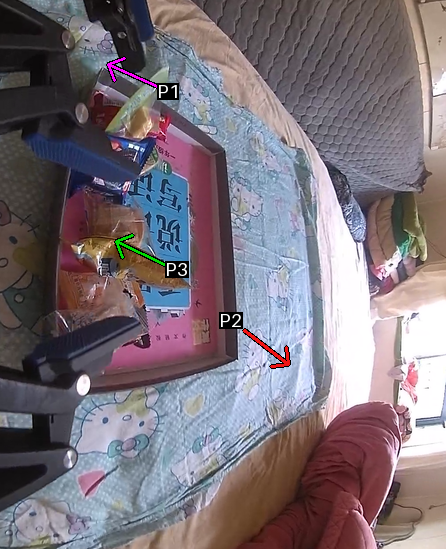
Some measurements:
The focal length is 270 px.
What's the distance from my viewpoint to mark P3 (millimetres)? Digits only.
198

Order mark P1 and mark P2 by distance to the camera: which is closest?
mark P1

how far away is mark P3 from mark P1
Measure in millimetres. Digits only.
233

